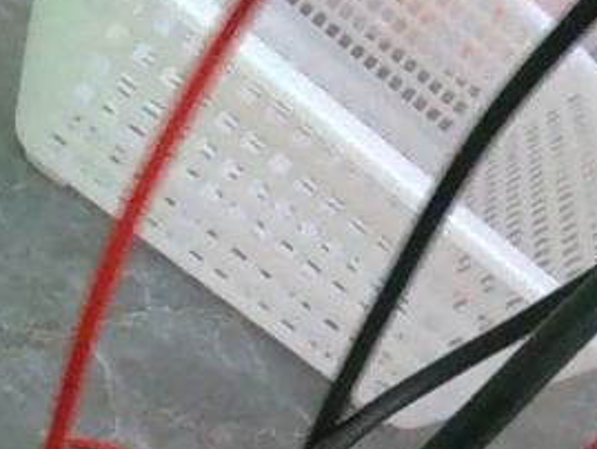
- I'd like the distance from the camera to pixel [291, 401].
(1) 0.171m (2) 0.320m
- (2)
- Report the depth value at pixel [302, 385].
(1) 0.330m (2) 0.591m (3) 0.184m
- (1)
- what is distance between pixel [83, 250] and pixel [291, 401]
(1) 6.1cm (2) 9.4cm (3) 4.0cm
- (2)
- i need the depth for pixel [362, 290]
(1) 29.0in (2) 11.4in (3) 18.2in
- (2)
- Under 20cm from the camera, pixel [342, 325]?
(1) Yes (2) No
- (2)
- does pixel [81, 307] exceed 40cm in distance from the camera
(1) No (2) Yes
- (1)
